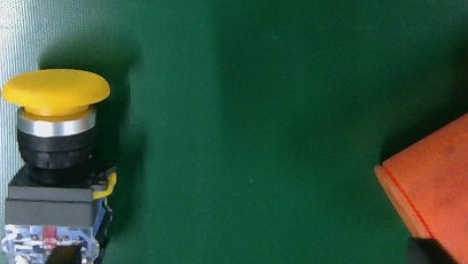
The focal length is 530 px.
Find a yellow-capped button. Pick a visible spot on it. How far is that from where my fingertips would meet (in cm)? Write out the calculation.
Where the fingertips would meet: pixel (241, 253), depth ≈ 16.0 cm
Yellow-capped button: pixel (53, 92), depth ≈ 19.1 cm
Ahead = object depth − fingertip depth = 19.1 − 16.0 = 3.1 cm
Right of the fingertips ≈ -6.5 cm
Down from the fingertips ≈ -4.6 cm
Distance = √(ahead² + right² + down²) = √(3.1² + (-6.5)² + (-4.6)²) = 8.5 cm
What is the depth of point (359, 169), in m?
0.22
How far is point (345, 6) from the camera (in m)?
0.21
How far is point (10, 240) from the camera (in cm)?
19.4
